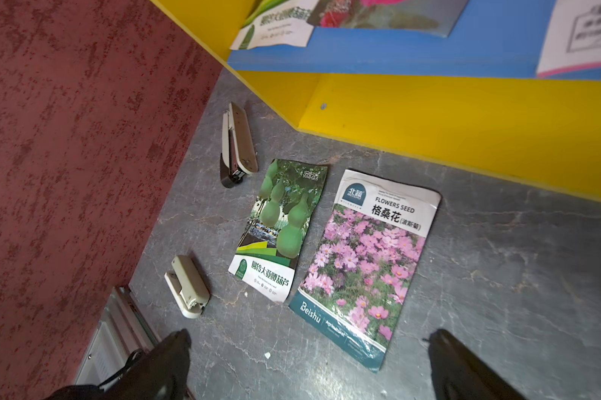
distance gripper fingertips→the seed bag seen at x=348, y=299?
A) 7.2 inches
B) 13.2 inches

A

